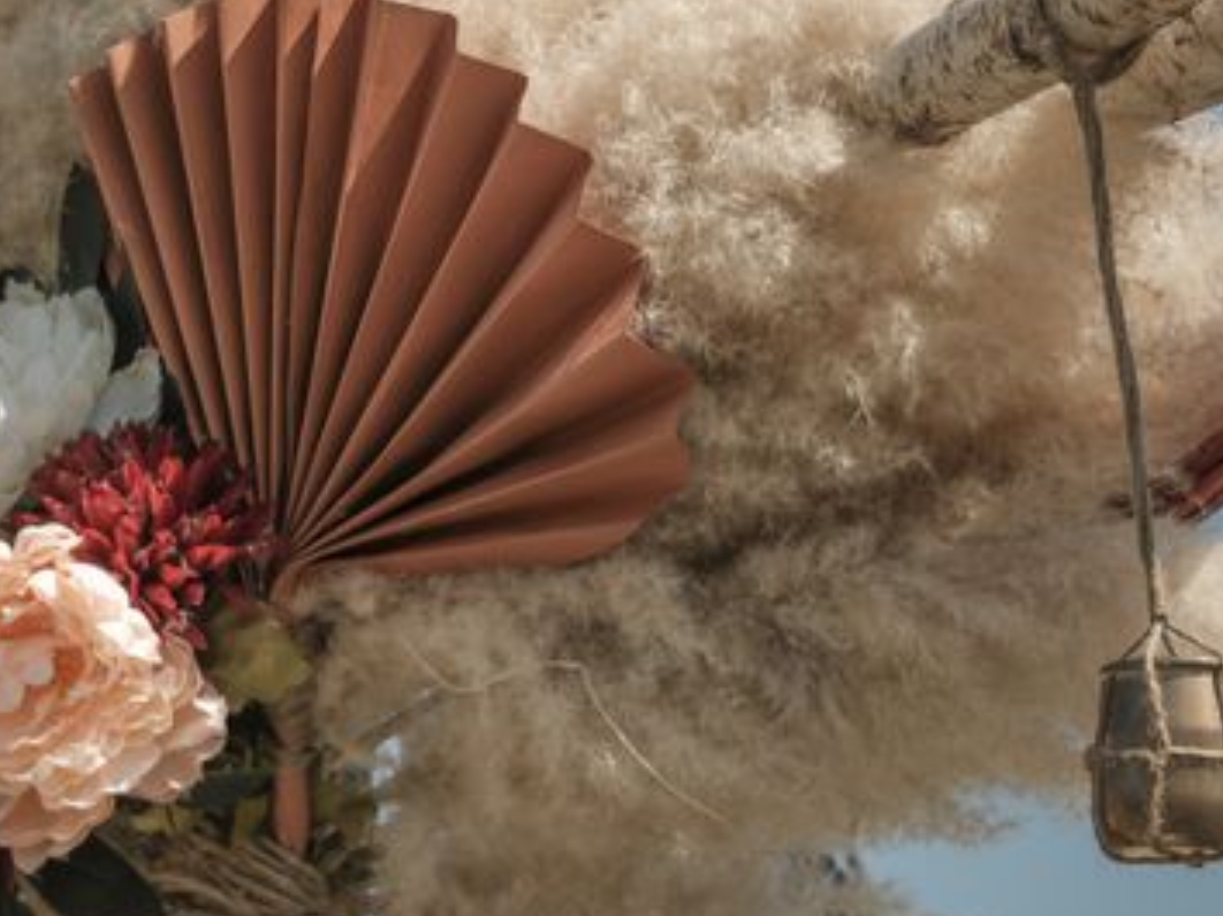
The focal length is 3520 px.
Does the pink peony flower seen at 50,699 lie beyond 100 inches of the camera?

nope

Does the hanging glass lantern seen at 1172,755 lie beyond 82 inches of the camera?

nope

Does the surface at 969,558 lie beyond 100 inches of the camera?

nope

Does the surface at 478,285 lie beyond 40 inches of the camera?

yep

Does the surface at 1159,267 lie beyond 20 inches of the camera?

yep

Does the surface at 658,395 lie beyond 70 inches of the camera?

nope

